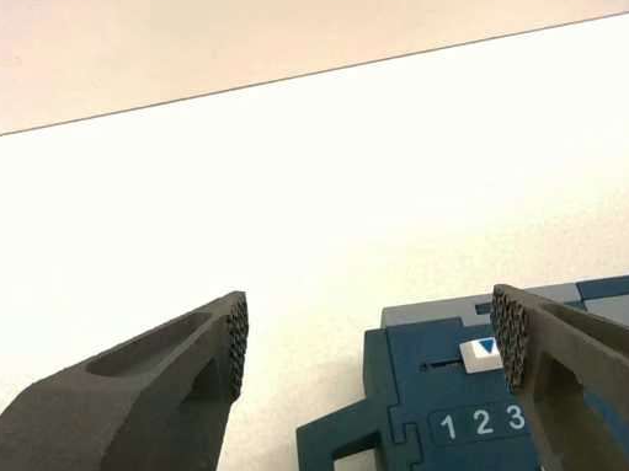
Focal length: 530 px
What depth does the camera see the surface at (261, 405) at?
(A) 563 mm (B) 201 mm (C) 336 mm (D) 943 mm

C

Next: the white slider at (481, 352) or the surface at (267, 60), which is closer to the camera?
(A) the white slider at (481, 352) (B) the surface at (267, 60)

A

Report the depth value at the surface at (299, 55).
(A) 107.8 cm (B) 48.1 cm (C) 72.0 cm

B

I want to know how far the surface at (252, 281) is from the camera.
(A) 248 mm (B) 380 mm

B

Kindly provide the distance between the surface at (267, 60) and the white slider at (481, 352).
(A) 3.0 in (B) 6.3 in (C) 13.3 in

C

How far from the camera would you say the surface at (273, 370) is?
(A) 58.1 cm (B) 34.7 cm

B

